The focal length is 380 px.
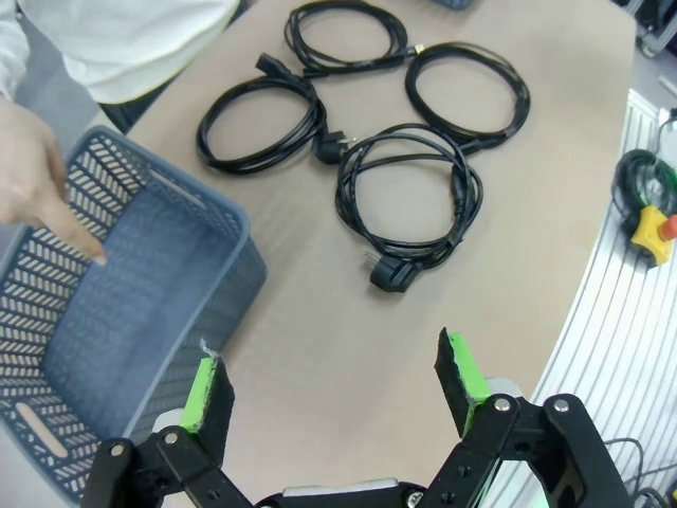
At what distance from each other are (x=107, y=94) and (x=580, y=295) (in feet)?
2.637

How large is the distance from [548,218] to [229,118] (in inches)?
16.26

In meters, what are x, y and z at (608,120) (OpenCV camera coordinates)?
(0.402, -0.208, 0.446)

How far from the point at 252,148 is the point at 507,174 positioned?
1.010 ft

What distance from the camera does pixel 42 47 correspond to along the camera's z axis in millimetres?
1602

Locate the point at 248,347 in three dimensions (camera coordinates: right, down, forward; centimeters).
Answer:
(-9.4, 9.0, 38.1)

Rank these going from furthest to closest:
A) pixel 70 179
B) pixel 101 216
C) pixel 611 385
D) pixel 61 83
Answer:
pixel 61 83 → pixel 611 385 → pixel 101 216 → pixel 70 179

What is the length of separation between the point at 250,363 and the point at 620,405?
1.882 feet

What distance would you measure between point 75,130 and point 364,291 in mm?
1730

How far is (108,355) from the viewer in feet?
1.238

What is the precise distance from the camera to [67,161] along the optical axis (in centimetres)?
30.6

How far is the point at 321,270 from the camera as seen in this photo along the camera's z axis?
1.311 ft

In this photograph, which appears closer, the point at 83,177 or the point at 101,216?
the point at 83,177

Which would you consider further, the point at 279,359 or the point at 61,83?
the point at 61,83

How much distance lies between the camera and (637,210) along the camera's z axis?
536mm

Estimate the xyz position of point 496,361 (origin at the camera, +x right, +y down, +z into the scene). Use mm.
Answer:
(164, 106, 369)

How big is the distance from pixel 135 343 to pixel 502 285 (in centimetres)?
40.9

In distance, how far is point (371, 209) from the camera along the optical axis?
0.416 meters

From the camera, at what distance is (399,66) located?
469mm

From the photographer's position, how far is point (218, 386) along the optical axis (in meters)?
0.124

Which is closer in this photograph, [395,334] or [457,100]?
[395,334]

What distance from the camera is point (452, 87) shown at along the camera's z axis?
0.458 m

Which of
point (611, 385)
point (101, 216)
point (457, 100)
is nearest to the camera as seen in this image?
point (101, 216)
